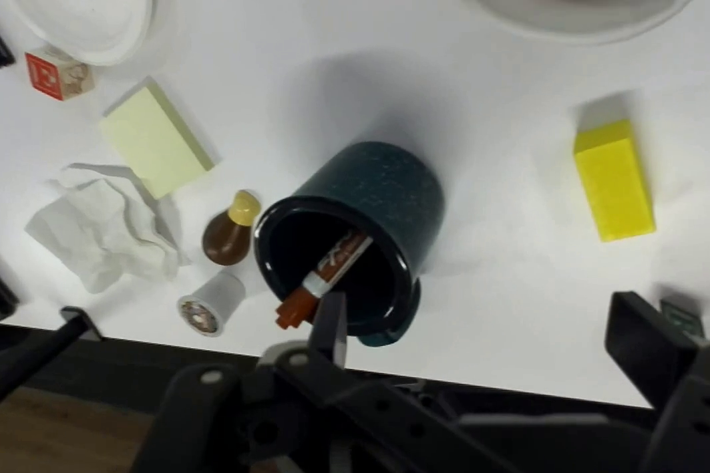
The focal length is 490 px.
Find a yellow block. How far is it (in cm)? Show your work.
Pixel: (614, 186)
Opposite edges: (598, 128), (629, 237)
Size in pixels = √((629 - 598)² + (237 - 128)²) = 113 px
Actual size ≈ 6.4 cm
Depth = focal length · actual size / size in pixels = 490 · 6.4 / 113 = 27.8 cm
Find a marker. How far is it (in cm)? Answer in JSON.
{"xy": [338, 262], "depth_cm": 30.5}
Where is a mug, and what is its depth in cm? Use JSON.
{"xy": [391, 188], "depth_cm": 29.0}
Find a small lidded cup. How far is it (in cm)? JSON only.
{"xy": [214, 300], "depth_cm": 44.4}
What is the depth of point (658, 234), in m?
0.303
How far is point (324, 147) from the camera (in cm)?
35.4
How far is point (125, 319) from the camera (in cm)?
58.7
